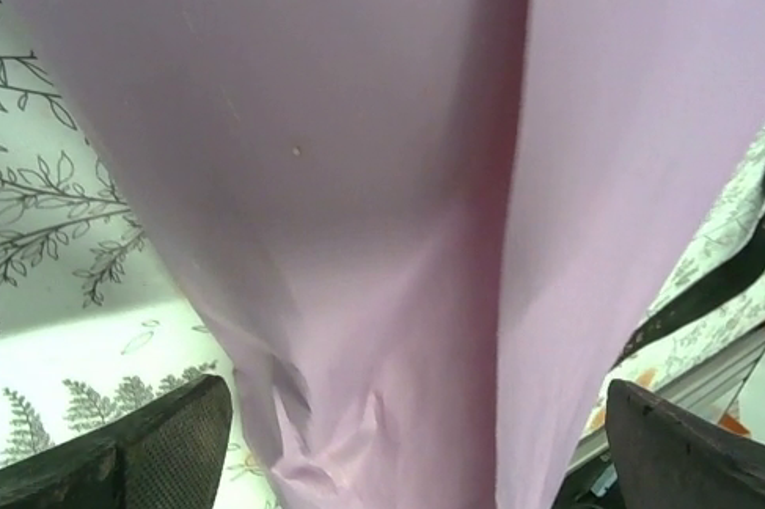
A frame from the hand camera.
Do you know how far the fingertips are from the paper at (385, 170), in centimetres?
5.4 centimetres.
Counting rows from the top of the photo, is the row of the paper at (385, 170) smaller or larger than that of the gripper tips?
Smaller.
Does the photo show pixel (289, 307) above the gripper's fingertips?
Yes.
